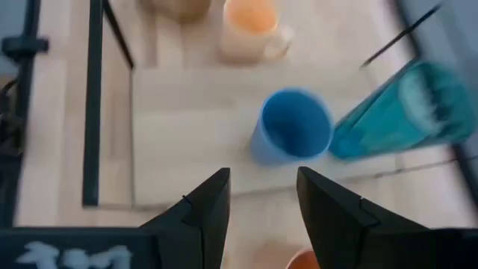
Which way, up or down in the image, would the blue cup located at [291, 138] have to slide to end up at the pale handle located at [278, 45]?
up
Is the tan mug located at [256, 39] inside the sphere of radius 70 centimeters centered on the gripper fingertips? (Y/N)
Y
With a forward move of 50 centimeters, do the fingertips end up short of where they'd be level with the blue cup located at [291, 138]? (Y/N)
N
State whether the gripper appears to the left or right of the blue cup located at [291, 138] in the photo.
left
